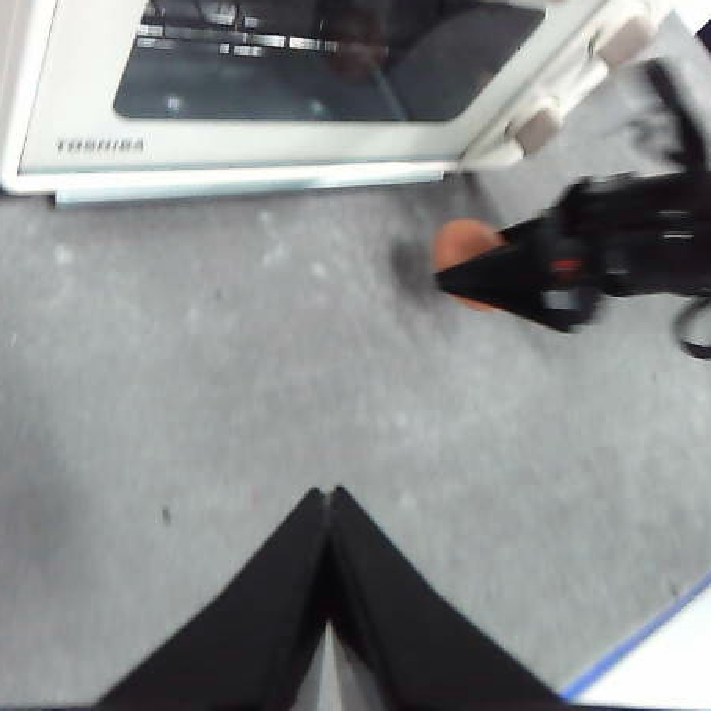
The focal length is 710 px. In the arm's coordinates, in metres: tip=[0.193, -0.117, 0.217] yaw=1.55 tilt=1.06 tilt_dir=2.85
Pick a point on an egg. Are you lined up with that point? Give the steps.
Egg: pixel (462, 247)
Where the gripper would land if it went straight down: (103, 708)
Error right in the picture: about 0.166 m
Error up in the picture: about 0.264 m
Picture right, in the arm's axes = (cos(yaw), sin(yaw)) = (cos(1.55), sin(1.55)) = (0.021, 1.000)
Picture up, in the arm's axes = (-sin(yaw), cos(yaw)) = (-1.000, 0.021)
Move = error right * picture right + error up * picture up = 0.166 * (0.021, 1.000) + 0.264 * (-1.000, 0.021) = (-0.261, 0.172) m
New position = tip + move = (0.193, -0.117) + (-0.261, 0.172) = (-0.068, 0.055) m
Distance to move = sqrt((-0.261)^2 + 0.172^2) = 0.313 m
Lined up (within 0.02 m)? 0.313 >= 0.02, so no
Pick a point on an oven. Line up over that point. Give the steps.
Oven: pixel (99, 115)
Where the gripper would land if it went straight down: (103, 708)
Error right in the picture: about -0.058 m
Error up in the picture: about 0.212 m
Picture right, in the arm's axes = (cos(yaw), sin(yaw)) = (cos(1.55), sin(1.55)) = (0.021, 1.000)
Picture up, in the arm's axes = (-sin(yaw), cos(yaw)) = (-1.000, 0.021)
Move = error right * picture right + error up * picture up = -0.058 * (0.021, 1.000) + 0.212 * (-1.000, 0.021) = (-0.213, -0.054) m
New position = tip + move = (0.193, -0.117) + (-0.213, -0.054) = (-0.020, -0.171) m
Distance to move = sqrt((-0.213)^2 + (-0.054)^2) = 0.220 m
Lined up before the move (within 0.02 m)? 0.220 >= 0.02, so no
